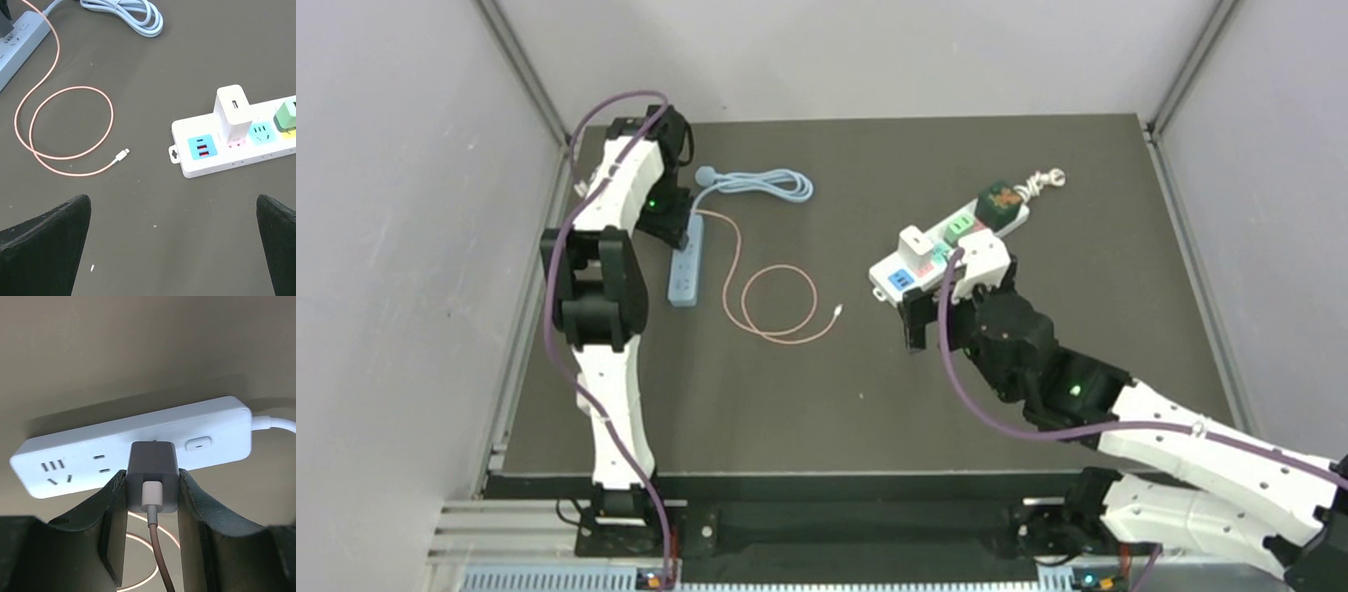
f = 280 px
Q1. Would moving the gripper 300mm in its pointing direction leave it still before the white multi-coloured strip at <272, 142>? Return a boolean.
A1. false

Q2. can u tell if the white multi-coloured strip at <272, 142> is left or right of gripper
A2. right

